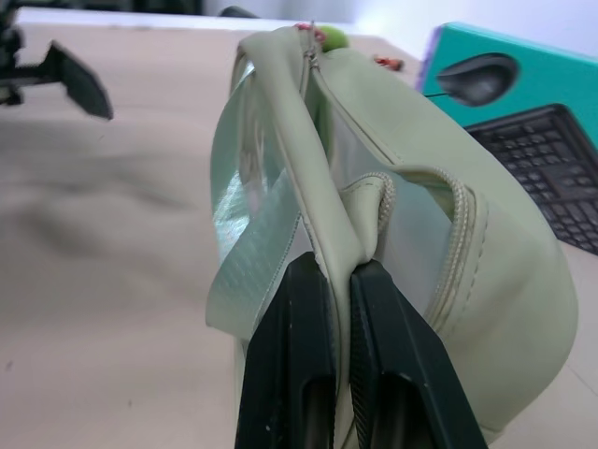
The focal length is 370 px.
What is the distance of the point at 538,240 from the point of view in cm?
9.0

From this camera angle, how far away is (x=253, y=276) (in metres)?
0.144

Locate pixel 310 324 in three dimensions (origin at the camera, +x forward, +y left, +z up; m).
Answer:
(0.066, -0.003, -0.018)

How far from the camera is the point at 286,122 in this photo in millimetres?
118

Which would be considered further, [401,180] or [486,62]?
[486,62]

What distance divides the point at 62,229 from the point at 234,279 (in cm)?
21.1

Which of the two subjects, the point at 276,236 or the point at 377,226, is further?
the point at 276,236

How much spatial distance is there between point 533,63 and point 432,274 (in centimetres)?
32.7

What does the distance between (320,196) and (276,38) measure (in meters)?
0.101

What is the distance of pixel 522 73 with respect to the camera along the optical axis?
0.325m

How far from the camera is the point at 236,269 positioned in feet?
0.511

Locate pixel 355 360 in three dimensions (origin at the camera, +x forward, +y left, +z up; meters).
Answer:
(0.071, -0.011, -0.026)

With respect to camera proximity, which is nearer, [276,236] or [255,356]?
[255,356]

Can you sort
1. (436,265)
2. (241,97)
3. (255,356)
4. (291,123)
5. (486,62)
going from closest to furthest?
(255,356)
(436,265)
(291,123)
(241,97)
(486,62)

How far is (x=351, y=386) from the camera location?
0.073m

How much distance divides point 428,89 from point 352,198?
0.322m

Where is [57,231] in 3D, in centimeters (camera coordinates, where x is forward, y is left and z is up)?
(29.1, 19.1, -0.6)

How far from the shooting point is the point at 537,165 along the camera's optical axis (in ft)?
1.152

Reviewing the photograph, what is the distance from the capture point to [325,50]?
0.186 metres

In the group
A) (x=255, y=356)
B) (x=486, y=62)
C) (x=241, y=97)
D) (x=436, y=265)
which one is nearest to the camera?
(x=255, y=356)

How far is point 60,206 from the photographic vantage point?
312 mm

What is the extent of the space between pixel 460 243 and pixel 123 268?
253mm

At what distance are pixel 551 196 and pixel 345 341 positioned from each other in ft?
1.228
